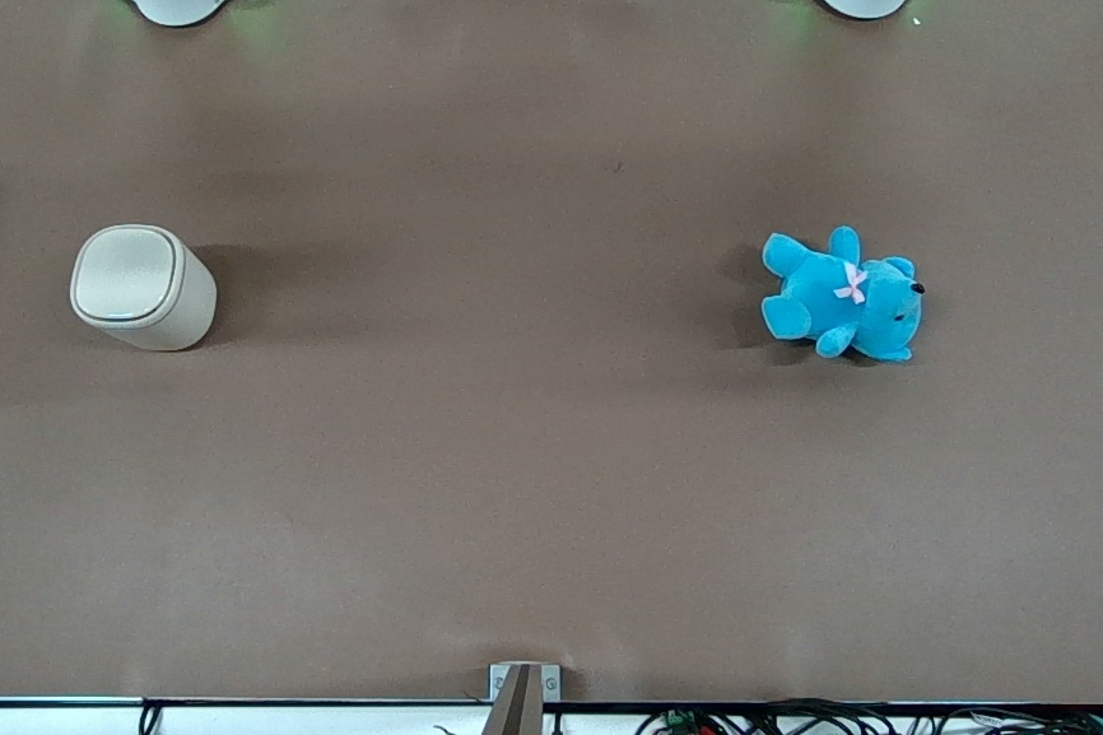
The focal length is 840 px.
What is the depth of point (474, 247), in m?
1.156
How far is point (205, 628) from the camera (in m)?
0.992
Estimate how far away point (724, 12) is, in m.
1.288
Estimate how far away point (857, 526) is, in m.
1.018
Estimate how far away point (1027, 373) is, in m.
1.082
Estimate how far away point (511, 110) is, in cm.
123.1
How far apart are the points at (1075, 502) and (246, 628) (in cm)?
101.0
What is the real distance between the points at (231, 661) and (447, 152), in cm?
70.7
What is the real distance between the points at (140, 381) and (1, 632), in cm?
32.4
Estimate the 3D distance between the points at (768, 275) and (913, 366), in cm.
21.3
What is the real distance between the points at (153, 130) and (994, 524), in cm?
124.3
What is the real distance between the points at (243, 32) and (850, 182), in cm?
92.7
